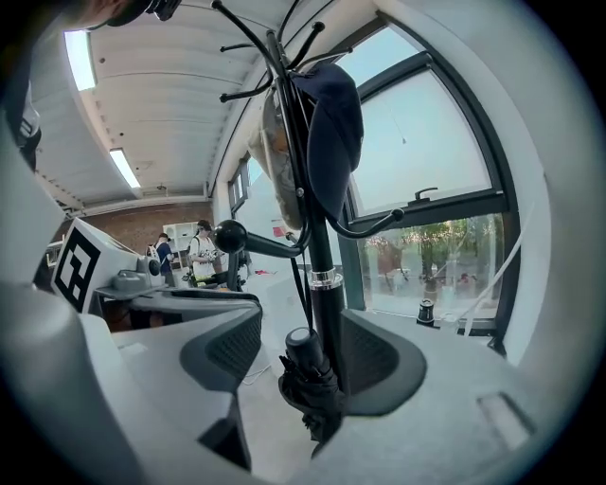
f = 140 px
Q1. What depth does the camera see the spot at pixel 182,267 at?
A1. 266.0 centimetres

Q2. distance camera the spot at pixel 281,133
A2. 17.9 centimetres

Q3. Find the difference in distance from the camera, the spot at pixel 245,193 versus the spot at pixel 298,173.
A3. 196.6 centimetres

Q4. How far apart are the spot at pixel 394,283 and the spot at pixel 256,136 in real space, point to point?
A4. 99.0 centimetres

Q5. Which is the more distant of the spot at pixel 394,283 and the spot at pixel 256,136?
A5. the spot at pixel 394,283

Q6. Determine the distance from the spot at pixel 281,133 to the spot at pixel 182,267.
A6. 373.4 centimetres

